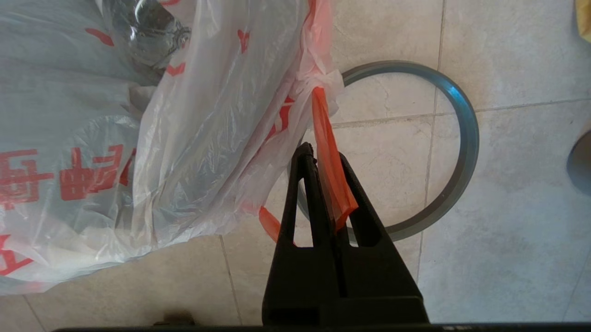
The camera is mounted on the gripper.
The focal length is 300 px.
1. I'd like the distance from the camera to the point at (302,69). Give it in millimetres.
It's roughly 104 mm from the lens.
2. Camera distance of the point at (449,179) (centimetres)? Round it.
Approximately 43 cm.
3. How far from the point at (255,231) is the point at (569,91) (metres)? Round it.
I'd say 0.47 m.
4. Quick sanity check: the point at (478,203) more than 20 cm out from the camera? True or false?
true
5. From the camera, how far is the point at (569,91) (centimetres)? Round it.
It's about 39 cm away.
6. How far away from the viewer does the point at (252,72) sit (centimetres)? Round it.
The camera is 9 cm from the point at (252,72).
